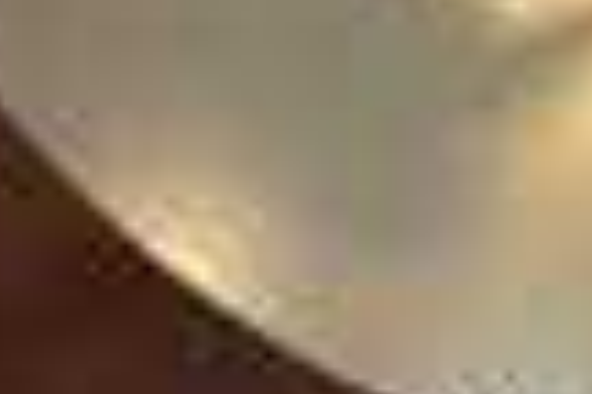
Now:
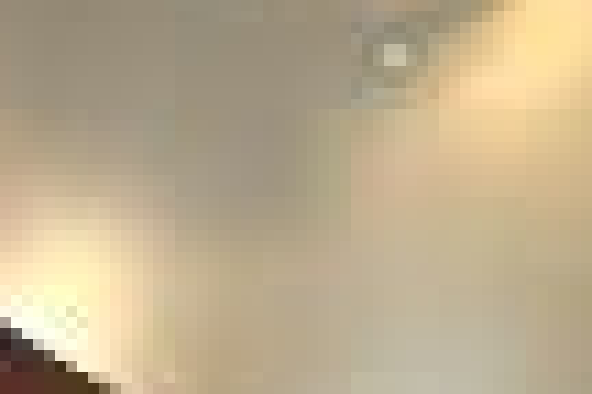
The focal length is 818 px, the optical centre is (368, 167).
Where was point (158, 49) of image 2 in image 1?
[306, 9]
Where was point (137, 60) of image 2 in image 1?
[285, 18]
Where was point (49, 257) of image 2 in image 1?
[188, 200]
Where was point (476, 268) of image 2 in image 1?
out of view
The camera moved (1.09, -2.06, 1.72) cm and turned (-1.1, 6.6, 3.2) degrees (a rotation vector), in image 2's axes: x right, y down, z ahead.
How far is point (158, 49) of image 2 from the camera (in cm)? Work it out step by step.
In image 1: (306, 9)
Lens distortion: small
Without the rotation = (306, 9) rotated by (1.1, -6.6, -3.2) degrees = (200, -4)
Disparity in y = -4 − 49 = -53 px
Pixels from centre = -4 − 167 = -171 px
Depth = (focal length × move down − pixels from centre × move ahead) ÷ disparity = (818 × (-2.06) − (-171) × 1.72) ÷ (-53) = (-1685.08 − (-294.12)) ÷ (-53) = -1390.96 ÷ (-53) = 26.2 cm
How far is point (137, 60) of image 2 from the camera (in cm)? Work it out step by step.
In image 1: (285, 18)
Lens distortion: small
Without the rotation = (285, 18) rotated by (1.1, -6.6, -3.2) degrees = (179, 6)
Disparity in y = 6 − 60 = -54 px
Pixels from centre = 6 − 167 = -161 px
Depth = (focal length × move down − pixels from centre × move ahead) ÷ disparity = (818 × (-2.06) − (-161) × 1.72) ÷ (-54) = (-1685.08 − (-276.92)) ÷ (-54) = -1408.16 ÷ (-54) = 26.1 cm
